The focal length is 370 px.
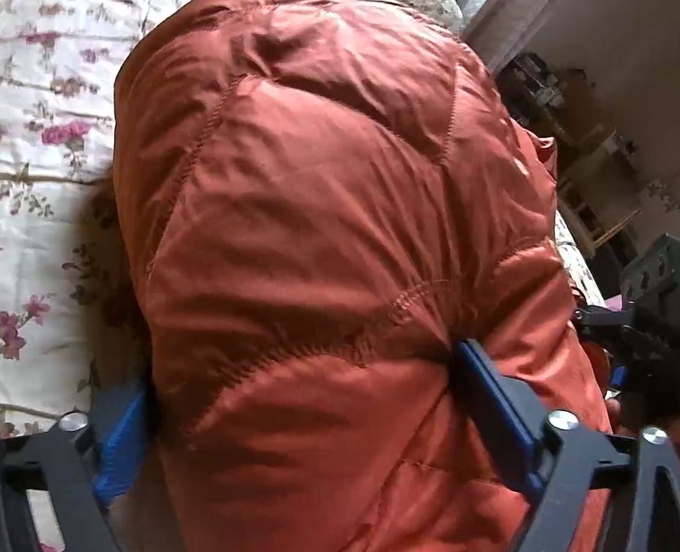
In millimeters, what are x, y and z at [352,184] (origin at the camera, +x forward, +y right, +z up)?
(86, 3, 22)

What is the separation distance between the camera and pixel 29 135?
0.138m

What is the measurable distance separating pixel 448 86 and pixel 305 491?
0.123m

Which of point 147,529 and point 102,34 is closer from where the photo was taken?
point 147,529

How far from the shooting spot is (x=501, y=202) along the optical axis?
0.351ft

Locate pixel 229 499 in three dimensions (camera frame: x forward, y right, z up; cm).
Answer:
(7.8, -2.7, -5.7)

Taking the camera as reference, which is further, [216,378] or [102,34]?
[102,34]

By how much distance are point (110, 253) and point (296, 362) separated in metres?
0.113

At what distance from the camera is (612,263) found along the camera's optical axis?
1.724 meters

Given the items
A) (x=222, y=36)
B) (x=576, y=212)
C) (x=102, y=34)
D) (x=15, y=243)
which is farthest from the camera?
(x=576, y=212)

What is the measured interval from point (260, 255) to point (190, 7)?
103mm

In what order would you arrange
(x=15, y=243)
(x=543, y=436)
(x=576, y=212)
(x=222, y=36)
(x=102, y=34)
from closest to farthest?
(x=543, y=436) < (x=222, y=36) < (x=15, y=243) < (x=102, y=34) < (x=576, y=212)

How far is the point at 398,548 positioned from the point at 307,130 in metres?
0.118

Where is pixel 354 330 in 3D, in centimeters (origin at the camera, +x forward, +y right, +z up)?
(8.7, 0.3, -1.3)

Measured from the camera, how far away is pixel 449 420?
10.3cm

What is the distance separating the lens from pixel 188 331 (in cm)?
8.0

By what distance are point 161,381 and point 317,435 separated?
0.141 ft

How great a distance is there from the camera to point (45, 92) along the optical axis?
6.07 inches

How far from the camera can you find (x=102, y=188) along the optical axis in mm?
152

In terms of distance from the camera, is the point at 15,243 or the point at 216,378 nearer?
the point at 216,378

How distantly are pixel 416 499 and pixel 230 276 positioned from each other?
0.083 meters

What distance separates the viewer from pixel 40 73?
0.511ft

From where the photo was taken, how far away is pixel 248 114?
3.27 inches
